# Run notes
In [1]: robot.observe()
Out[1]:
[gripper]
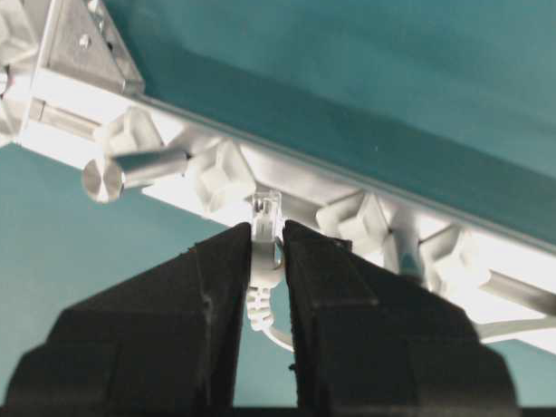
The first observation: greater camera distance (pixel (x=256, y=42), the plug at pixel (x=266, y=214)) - Pixel (x=256, y=42).
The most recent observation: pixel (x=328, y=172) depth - 19.4 centimetres.
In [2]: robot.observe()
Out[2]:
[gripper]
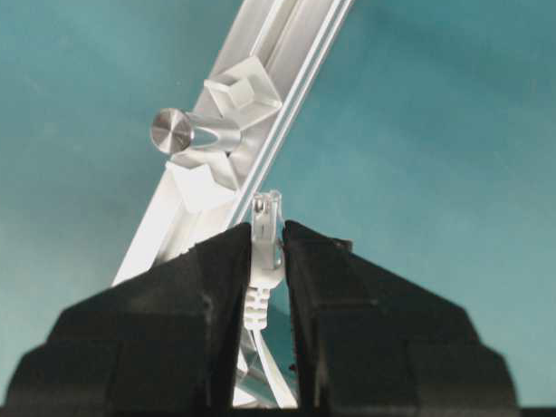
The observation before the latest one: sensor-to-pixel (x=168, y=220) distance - 23.9 centimetres.
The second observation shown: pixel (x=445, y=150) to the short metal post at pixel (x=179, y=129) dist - 11.0 centimetres.
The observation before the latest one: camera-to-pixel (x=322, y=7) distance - 21.6 centimetres.
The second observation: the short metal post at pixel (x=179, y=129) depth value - 14.8 centimetres.
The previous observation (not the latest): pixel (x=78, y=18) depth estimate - 20.5 centimetres.
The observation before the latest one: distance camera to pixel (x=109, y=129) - 20.1 centimetres.
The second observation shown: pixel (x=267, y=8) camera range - 19.2 centimetres.
